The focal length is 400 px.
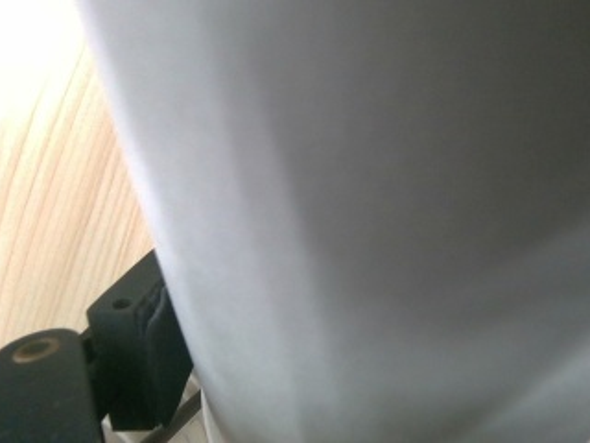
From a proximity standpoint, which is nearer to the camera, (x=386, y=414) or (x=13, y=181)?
(x=386, y=414)

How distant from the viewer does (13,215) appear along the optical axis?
248mm

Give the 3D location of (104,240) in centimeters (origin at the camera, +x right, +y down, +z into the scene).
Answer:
(-10.9, 1.1, 23.8)

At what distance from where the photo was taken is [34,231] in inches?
9.67

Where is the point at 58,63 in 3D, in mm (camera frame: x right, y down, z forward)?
(-140, -94, 249)

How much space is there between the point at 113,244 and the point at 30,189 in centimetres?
6.1

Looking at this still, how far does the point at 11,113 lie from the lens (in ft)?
0.826

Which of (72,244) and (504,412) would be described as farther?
(72,244)

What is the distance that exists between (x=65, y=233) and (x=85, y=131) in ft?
0.198

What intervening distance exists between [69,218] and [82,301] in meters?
0.049

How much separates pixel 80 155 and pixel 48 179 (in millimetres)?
23

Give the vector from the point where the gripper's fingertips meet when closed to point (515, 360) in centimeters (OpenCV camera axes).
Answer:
(1.0, 1.3, -5.9)

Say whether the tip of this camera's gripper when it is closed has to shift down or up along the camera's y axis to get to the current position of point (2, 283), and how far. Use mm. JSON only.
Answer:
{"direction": "down", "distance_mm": 30}

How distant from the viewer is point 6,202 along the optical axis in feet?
0.818

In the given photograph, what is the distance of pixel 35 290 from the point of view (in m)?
0.244

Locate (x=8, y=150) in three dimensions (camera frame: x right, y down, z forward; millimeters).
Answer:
(-169, -42, 251)

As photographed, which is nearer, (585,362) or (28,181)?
(585,362)

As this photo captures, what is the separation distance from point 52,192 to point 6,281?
2.29 inches

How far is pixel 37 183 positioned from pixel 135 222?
0.065m

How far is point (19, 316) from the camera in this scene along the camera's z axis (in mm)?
245

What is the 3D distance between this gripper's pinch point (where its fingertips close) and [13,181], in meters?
0.233

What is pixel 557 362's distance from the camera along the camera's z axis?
0.052 metres

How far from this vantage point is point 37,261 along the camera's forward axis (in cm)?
24.4

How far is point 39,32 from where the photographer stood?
9.94 inches

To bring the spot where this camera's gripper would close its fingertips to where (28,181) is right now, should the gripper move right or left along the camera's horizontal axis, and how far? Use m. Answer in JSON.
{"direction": "left", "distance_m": 0.176}
